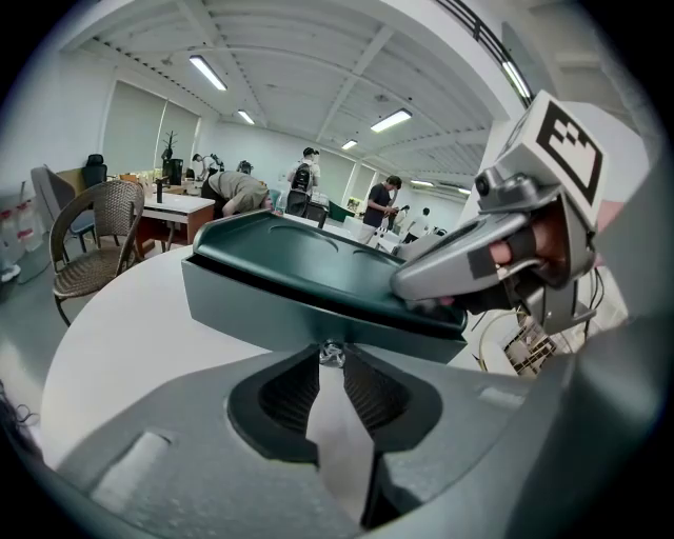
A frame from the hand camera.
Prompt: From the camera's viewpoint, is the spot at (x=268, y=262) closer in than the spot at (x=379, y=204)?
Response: yes

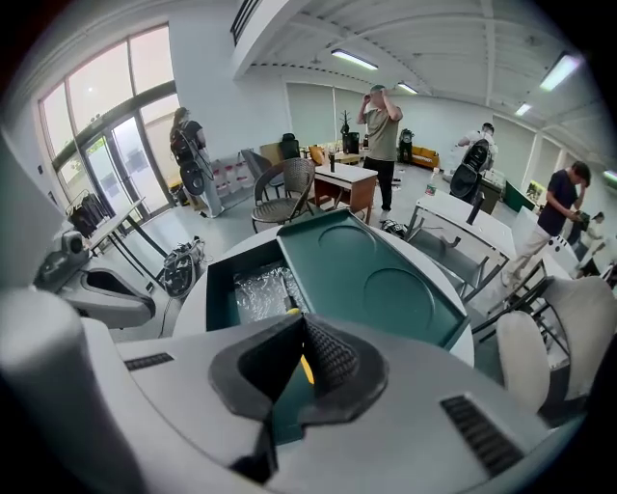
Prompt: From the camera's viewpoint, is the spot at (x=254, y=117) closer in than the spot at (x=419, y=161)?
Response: yes

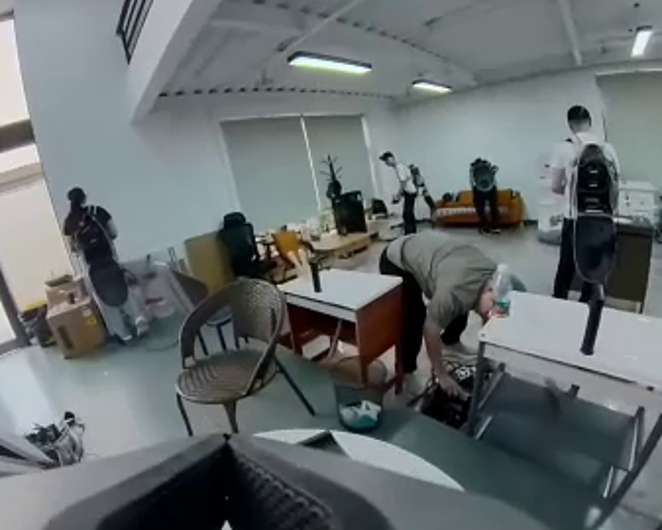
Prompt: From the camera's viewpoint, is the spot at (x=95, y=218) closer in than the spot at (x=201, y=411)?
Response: no

